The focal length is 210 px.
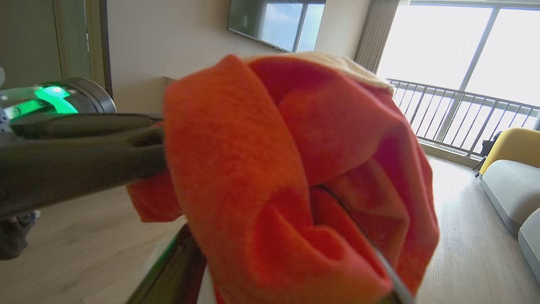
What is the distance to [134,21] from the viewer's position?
1210 mm

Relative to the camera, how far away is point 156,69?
4.515 feet

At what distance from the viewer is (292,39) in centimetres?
205.7

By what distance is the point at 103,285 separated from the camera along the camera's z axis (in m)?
0.573

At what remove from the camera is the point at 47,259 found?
1.984 ft

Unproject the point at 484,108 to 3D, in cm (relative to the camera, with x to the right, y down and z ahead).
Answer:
(273.1, -55.2, 256.7)

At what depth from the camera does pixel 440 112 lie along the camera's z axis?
285.7cm

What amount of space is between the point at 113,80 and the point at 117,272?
1.116 meters

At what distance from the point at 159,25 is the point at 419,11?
3.424 meters

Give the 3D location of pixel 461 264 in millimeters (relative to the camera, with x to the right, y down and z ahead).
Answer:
(857, 507, 900)

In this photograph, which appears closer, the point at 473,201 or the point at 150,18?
the point at 150,18

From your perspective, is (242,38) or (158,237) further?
(242,38)

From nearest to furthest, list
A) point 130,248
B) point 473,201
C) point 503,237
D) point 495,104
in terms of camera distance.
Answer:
1. point 130,248
2. point 503,237
3. point 473,201
4. point 495,104

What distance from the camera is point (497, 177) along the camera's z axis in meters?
1.625

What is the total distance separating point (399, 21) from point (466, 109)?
1.515m

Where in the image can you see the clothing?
[295, 169]

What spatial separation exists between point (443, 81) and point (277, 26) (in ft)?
8.206

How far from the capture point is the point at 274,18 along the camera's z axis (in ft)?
5.957
